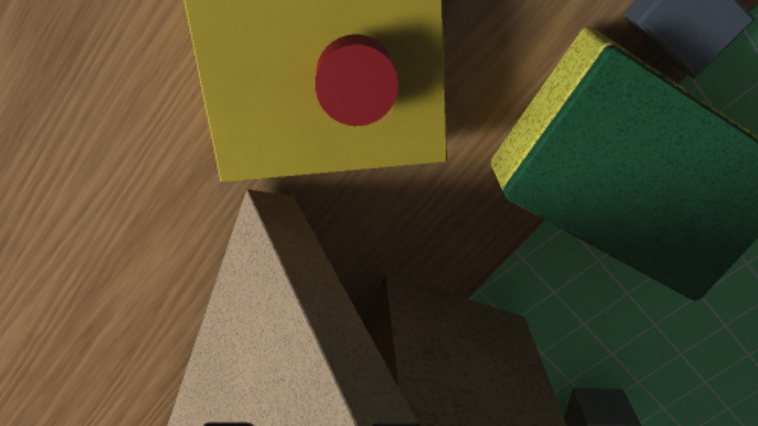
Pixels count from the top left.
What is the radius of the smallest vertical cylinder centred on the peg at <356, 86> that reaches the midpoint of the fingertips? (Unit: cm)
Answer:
1.3 cm
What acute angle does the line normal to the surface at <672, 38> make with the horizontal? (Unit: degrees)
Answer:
89°
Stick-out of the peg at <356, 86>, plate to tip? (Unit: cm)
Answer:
1.5 cm
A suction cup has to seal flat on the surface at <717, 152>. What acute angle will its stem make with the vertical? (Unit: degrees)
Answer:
0°
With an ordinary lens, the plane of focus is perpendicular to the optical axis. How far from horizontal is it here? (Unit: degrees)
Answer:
27°
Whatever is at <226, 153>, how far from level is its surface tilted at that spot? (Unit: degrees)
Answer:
0°
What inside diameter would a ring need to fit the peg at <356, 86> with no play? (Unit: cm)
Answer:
2.9 cm
